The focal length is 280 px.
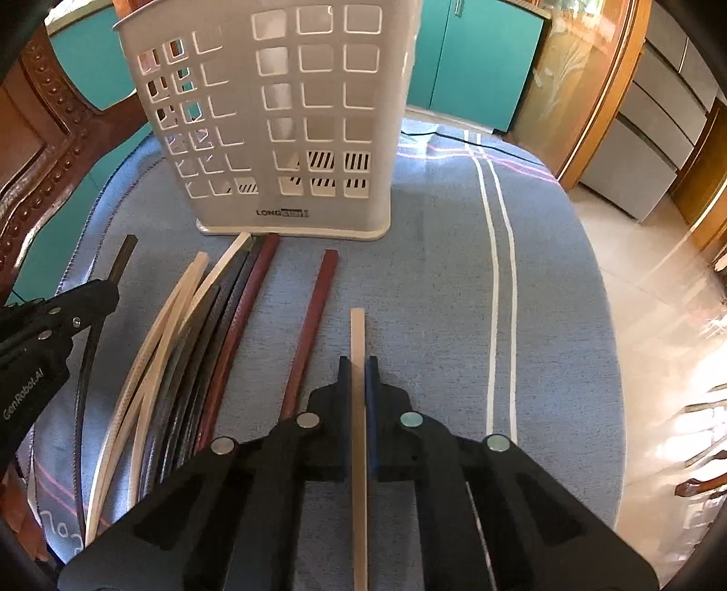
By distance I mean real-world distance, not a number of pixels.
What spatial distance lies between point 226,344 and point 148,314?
0.064 m

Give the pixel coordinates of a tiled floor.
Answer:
(659, 273)

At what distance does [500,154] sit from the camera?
22.4 centimetres

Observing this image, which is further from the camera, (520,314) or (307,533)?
(520,314)

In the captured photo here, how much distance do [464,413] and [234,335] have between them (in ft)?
0.403

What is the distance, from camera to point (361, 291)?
157 millimetres

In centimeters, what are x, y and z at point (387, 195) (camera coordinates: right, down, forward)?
(1.7, -5.9, 15.7)

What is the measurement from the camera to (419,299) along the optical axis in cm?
15.5

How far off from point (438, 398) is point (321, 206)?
0.124m

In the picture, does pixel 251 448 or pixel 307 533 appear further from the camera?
pixel 307 533

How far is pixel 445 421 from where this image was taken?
117 mm

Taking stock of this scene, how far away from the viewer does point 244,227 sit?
0.174 metres

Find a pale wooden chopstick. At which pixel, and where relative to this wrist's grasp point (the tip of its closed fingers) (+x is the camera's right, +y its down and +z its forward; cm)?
[357, 332], offset (-0.2, -1.8, 1.1)

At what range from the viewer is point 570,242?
0.171 m

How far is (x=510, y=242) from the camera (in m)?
0.171

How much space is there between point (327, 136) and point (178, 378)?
144mm

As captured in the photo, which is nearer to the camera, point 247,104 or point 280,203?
point 247,104

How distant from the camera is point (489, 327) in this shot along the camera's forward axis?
0.471ft

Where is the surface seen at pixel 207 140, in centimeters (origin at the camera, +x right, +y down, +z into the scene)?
(-8.1, -8.3, 11.6)
